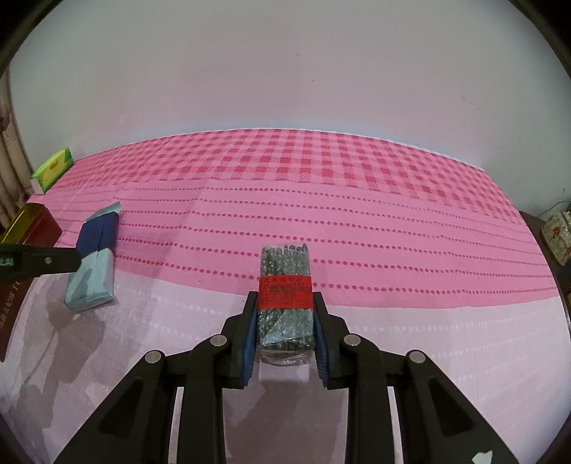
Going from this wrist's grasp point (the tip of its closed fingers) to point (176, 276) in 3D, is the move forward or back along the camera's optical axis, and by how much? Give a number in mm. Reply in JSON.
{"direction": "forward", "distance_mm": 20}

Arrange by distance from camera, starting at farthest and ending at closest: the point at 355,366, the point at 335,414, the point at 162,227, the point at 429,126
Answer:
the point at 429,126 → the point at 162,227 → the point at 335,414 → the point at 355,366

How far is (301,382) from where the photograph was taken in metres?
0.104

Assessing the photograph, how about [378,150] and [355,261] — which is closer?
[355,261]

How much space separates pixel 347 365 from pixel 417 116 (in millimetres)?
385

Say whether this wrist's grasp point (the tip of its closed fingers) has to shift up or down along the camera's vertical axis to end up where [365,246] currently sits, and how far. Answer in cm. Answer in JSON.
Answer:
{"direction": "up", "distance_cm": 3.4}

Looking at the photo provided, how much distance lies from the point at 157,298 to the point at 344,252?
0.143 m

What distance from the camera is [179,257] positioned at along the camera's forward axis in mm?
161

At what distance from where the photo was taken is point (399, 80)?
0.785ft

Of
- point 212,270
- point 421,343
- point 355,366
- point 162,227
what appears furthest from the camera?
point 162,227

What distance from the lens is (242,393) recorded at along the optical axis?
99mm

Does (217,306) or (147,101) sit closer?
(217,306)

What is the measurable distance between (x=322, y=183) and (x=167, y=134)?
34.0 centimetres

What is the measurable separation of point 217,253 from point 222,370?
0.356 feet

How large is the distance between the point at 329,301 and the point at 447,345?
0.093m

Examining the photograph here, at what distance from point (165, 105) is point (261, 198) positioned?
12.35 inches

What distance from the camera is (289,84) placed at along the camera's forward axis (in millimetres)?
280

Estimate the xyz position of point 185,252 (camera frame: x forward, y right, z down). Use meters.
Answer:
(0.165, -0.079, 0.008)

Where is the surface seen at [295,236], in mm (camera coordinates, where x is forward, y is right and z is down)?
(175, 9, -5)

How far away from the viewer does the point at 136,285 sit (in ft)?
0.469

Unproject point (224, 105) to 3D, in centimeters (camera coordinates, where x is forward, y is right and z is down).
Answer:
(31.3, -10.1, -23.5)

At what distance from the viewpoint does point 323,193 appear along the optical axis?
0.696 ft

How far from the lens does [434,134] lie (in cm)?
28.6

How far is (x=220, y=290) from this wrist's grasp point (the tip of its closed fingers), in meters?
0.047

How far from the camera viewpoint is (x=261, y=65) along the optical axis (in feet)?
0.852

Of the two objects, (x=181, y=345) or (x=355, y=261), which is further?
(x=355, y=261)

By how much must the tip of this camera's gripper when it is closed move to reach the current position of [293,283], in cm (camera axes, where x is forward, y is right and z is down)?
(-2.4, 0.3, -1.7)
